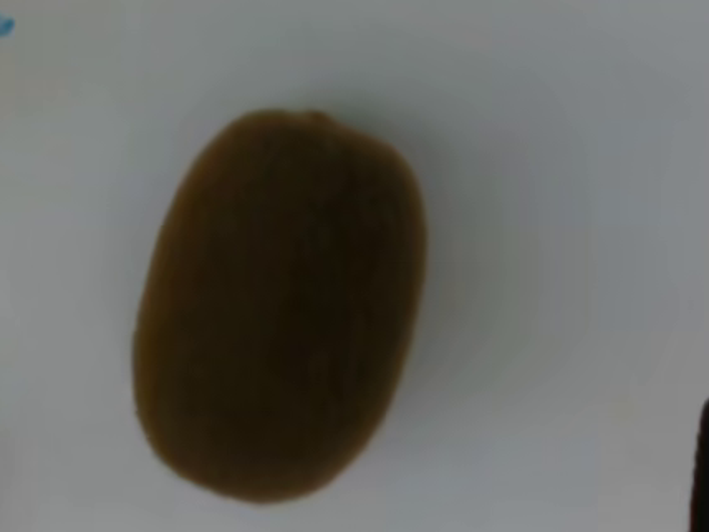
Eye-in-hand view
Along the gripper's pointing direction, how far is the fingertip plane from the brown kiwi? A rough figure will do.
7 centimeters
